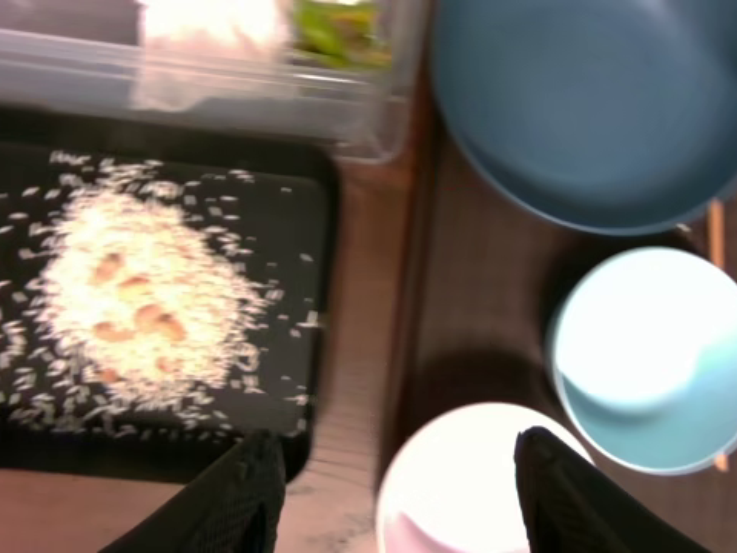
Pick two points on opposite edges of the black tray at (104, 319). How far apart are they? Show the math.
Physical span ≈ 20.3 cm
Edges: (91, 473), (121, 124)
Apparent span = √((121 - 91)² + (473 - 124)²) = 350 px
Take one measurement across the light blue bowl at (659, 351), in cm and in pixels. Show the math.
Physical span ≈ 11.9 cm
Edges: (584, 437), (736, 285)
Apparent span = √((736 - 584)² + (437 - 285)²) = 215 px
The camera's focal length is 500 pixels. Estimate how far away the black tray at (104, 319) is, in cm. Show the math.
Depth = focal length × physical span / apparent span = 500 × 20.3 / 350 = 29.0 cm
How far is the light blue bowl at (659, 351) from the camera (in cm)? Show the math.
Depth = focal length × physical span / apparent span = 500 × 11.9 / 215 = 27.7 cm
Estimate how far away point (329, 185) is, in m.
0.31
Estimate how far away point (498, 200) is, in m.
0.32
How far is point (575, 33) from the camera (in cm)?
32.4
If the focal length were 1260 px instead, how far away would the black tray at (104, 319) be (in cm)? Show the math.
Depth = focal length × physical span / apparent span = 1260 × 20.3 / 350 = 73.1 cm
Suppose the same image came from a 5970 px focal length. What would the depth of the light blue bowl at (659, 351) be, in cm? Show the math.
Depth = focal length × physical span / apparent span = 5970 × 11.9 / 215 = 330.4 cm
